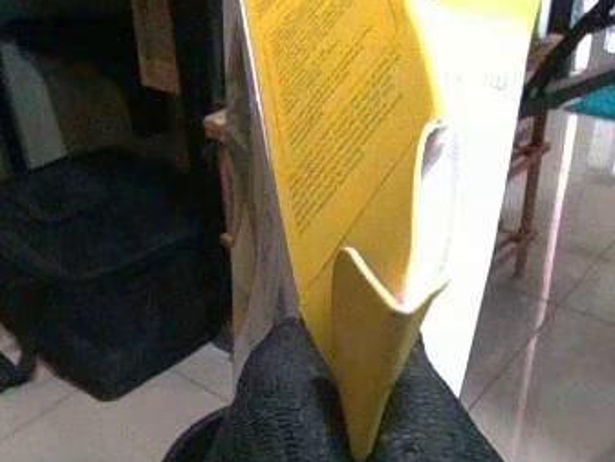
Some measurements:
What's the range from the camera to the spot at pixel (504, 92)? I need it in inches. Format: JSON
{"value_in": 7.0}
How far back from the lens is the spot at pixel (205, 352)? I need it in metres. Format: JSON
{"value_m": 1.205}
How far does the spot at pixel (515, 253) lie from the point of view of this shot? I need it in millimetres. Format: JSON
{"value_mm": 1365}
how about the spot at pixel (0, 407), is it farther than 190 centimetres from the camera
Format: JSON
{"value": false}
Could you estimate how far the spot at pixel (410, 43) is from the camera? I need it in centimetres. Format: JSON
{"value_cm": 10.0}
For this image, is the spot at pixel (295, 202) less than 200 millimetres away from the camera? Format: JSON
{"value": true}
